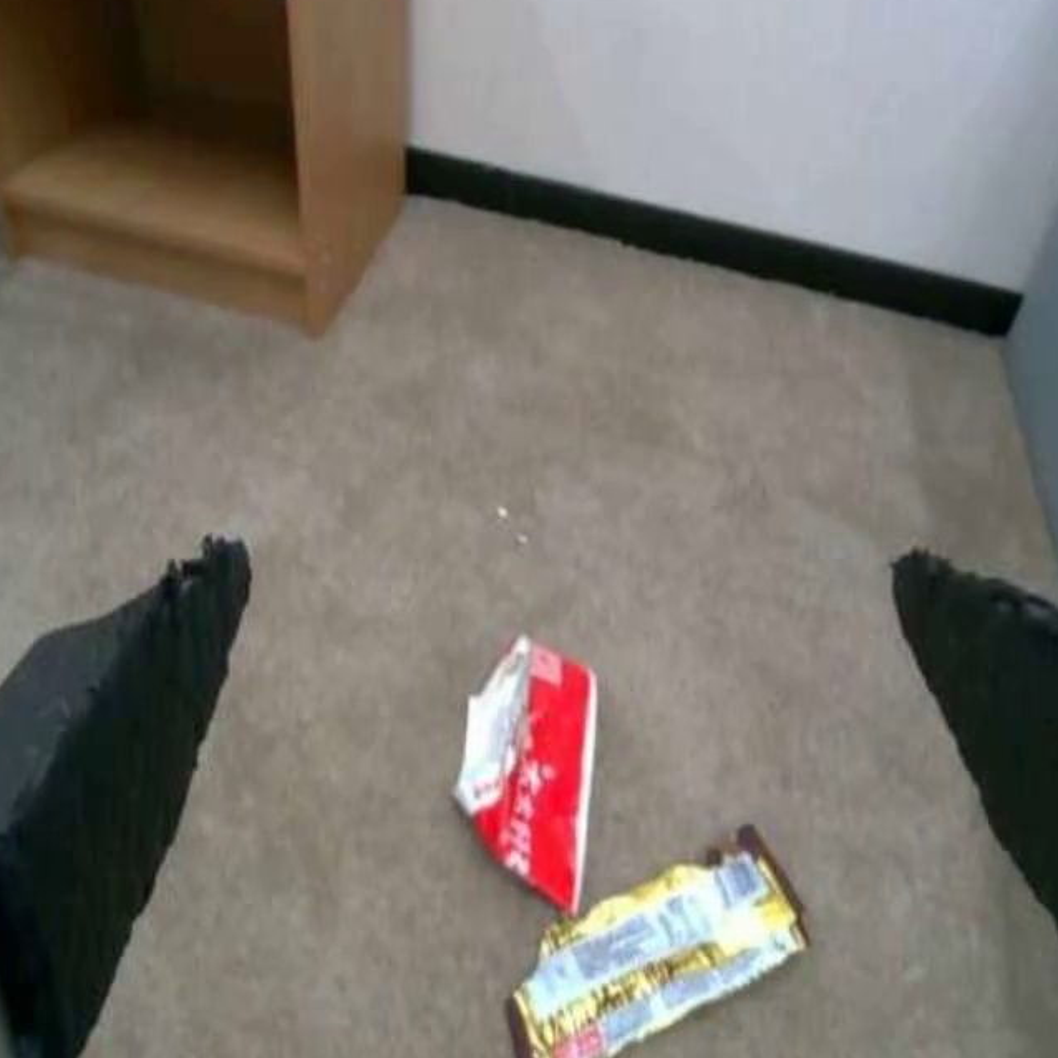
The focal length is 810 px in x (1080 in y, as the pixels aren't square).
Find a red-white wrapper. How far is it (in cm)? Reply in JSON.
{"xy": [529, 770], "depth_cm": 58.5}
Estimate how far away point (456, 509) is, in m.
0.77
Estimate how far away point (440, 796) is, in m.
0.59
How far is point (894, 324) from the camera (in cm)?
105.7
